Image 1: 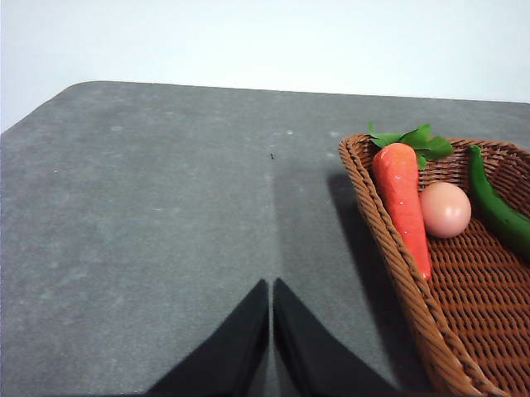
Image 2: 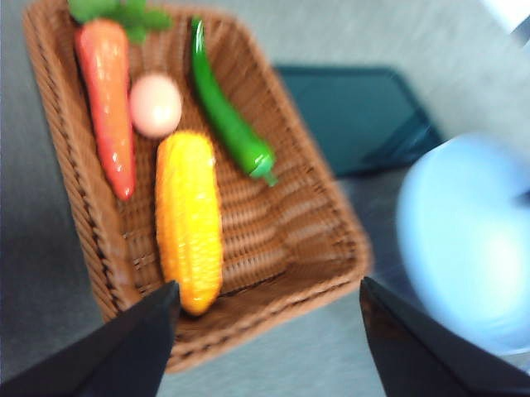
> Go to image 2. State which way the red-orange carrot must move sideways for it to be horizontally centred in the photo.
Right
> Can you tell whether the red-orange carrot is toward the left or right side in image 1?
Right
